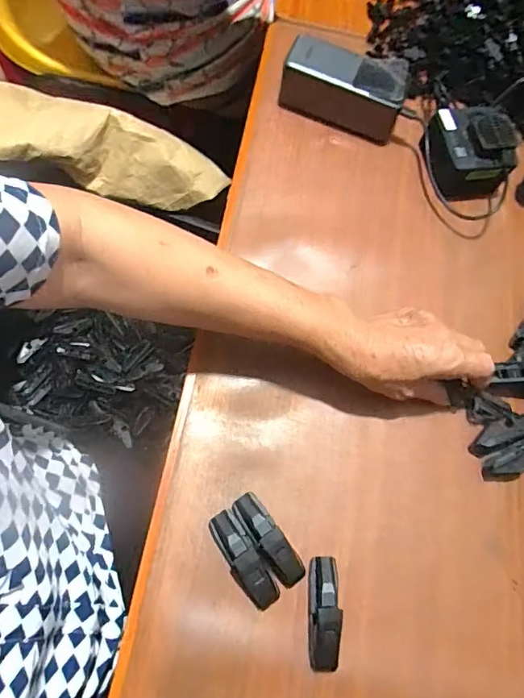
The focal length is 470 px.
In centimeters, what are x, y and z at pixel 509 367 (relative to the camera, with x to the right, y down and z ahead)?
(22.2, 1.7, 42.4)

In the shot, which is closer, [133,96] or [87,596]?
[87,596]

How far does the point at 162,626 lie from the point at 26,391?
695mm

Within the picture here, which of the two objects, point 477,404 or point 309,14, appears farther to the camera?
point 309,14

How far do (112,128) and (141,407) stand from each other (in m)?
0.47

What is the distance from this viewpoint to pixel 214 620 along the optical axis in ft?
1.15

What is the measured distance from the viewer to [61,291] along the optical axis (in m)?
0.32

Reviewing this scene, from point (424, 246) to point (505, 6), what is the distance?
0.32 m

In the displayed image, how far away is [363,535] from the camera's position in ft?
1.23

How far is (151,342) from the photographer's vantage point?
907 millimetres

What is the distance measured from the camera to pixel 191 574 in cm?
36.0

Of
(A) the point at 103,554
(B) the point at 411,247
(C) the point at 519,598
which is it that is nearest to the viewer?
(C) the point at 519,598

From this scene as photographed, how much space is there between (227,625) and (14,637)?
5.62 inches

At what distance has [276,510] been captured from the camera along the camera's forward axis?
37.6 centimetres

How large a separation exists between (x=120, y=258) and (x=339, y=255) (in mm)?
239

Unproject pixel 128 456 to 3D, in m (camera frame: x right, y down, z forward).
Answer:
(-0.233, 0.188, 0.825)

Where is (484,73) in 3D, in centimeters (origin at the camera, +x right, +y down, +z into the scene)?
(26.1, -32.2, 55.3)

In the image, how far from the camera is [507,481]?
0.41 m

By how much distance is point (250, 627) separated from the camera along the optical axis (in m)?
0.35

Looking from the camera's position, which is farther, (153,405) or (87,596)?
(153,405)

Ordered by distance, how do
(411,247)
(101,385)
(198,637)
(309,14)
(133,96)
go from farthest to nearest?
(101,385)
(133,96)
(309,14)
(411,247)
(198,637)

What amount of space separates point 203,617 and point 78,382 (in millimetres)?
634

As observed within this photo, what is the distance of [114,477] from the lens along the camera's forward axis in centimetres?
80.2
